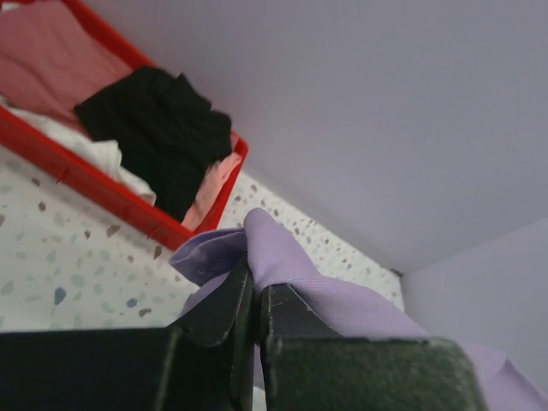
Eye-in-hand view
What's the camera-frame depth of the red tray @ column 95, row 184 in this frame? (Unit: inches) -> 17.7 inches.
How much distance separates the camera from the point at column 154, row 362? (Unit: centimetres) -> 3.2 centimetres.
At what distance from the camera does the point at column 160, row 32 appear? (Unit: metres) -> 0.584 metres.
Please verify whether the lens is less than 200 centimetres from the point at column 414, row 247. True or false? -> True.
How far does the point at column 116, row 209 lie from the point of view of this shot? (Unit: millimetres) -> 490 millimetres.
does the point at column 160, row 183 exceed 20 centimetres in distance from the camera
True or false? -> True.
